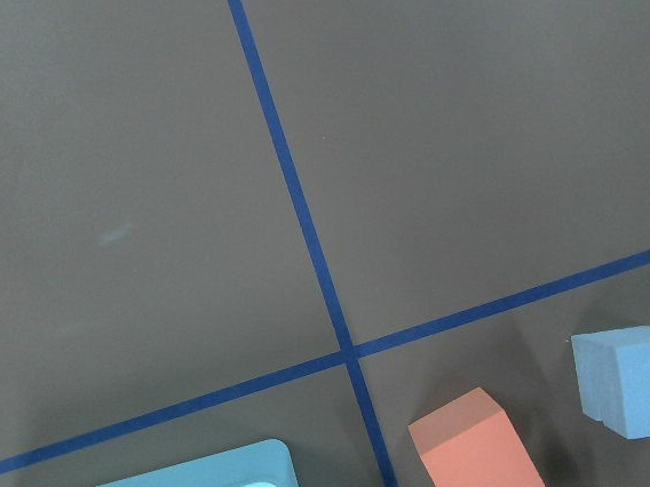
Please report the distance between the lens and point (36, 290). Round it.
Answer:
16 in
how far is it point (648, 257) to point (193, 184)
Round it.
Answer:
14 in
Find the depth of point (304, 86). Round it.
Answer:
16 in
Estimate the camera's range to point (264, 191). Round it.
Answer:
16 in
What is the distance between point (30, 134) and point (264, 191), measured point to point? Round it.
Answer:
7 in
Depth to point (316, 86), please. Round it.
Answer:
16 in
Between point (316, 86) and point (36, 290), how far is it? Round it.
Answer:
10 in
